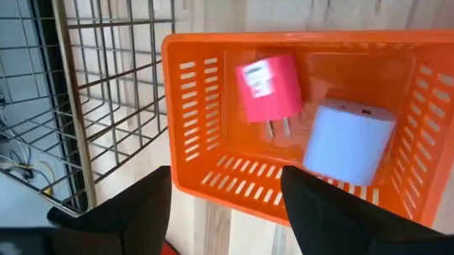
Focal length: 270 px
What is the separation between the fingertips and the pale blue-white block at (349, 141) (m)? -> Approx. 0.090m
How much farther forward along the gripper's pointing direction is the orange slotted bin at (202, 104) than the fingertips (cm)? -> Approx. 10.7cm
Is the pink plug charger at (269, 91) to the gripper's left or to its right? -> Right
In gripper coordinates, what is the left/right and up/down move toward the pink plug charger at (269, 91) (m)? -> 0.030m to the right, 0.022m up
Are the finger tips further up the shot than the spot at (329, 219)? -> Yes
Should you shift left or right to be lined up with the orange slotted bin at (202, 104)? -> Left
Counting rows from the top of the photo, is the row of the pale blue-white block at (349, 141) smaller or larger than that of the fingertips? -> Smaller
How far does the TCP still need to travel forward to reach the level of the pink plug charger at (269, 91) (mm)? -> Approx. 68mm
